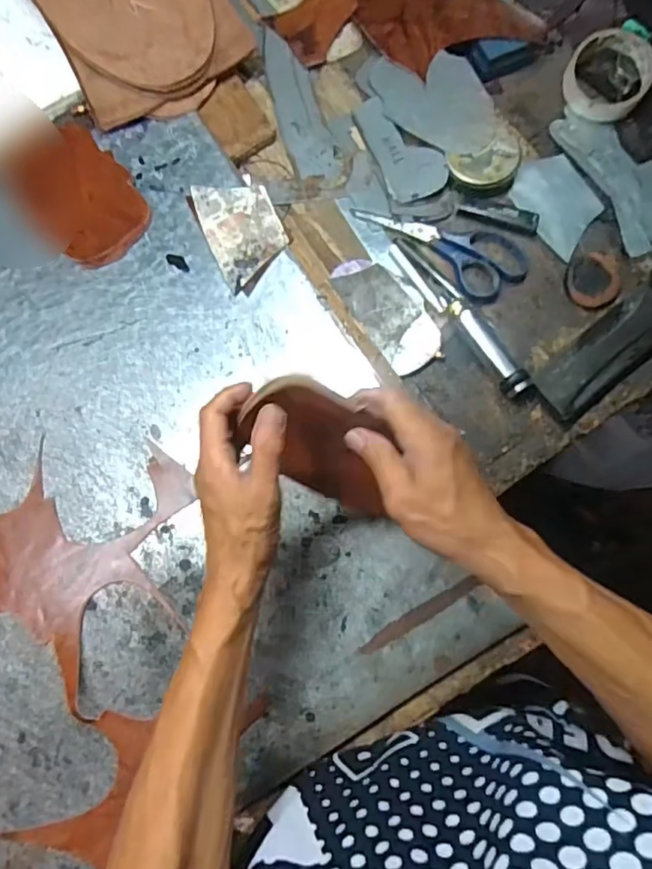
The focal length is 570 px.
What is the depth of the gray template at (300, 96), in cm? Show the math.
Edge pixels: (267, 27), (328, 181)
Real size ≈ 18.0 cm
Apparent size = √((328 - 267)² + (181 - 27)²) = 166 px
Distance from the camera = focal length × real size / apparent size = 570 × 18.0 / 166 = 61.8 cm
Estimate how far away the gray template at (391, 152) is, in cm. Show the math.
Edge pixels: (374, 97), (423, 199)
Real size ≈ 11.8 cm
Apparent size = √((423 - 374)² + (199 - 97)²) = 113 px
Distance from the camera = focal length × real size / apparent size = 570 × 11.8 / 113 = 59.5 cm
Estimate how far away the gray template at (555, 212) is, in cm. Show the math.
Edge pixels: (522, 164), (581, 237)
Real size ≈ 9.6 cm
Apparent size = √((581 - 522)² + (237 - 164)²) = 94 px
Distance from the camera = focal length × real size / apparent size = 570 × 9.6 / 94 = 58.2 cm
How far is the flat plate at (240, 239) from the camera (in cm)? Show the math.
Edge pixels: (192, 186), (242, 290)
Real size ≈ 11.4 cm
Apparent size = √((242 - 192)² + (290 - 186)²) = 115 px
Distance from the camera = focal length × real size / apparent size = 570 × 11.4 / 115 = 56.5 cm
